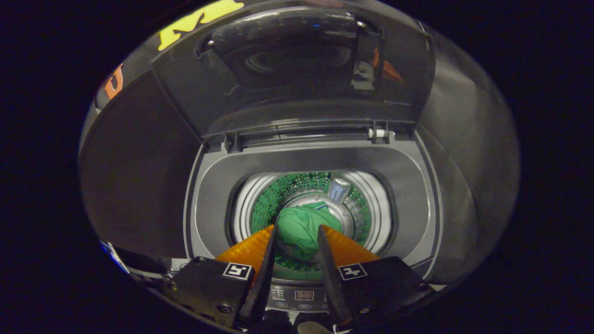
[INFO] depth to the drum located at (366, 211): 22.3 cm.
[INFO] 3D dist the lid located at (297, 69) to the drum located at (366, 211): 25.6 cm.
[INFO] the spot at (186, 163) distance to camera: 24.1 cm.
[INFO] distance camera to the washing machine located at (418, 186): 15.3 cm.
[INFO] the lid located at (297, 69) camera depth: 13.2 cm.
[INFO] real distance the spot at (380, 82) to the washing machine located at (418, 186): 16.4 cm.
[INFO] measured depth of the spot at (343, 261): 8.0 cm.
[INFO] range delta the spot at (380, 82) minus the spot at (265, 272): 6.8 cm.
